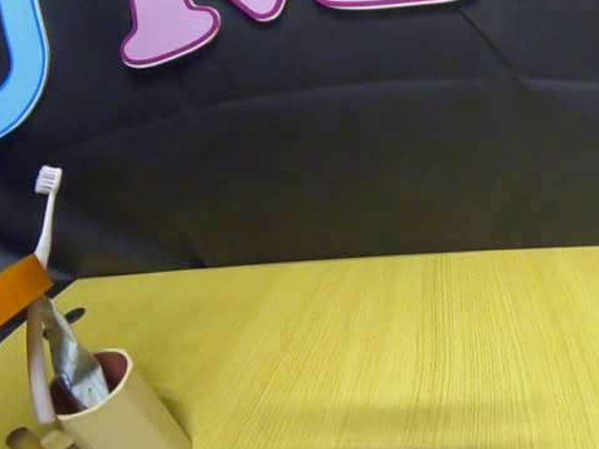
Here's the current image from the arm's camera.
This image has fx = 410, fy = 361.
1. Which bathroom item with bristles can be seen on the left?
A white toothbrush
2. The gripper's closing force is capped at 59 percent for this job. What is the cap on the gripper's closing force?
The closing force is capped at 59 percent.
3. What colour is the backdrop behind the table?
Black
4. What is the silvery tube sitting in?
A beige cup
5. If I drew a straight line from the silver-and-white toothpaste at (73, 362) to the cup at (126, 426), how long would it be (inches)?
~2.2 in
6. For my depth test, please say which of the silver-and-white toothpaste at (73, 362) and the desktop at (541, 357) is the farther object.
The desktop
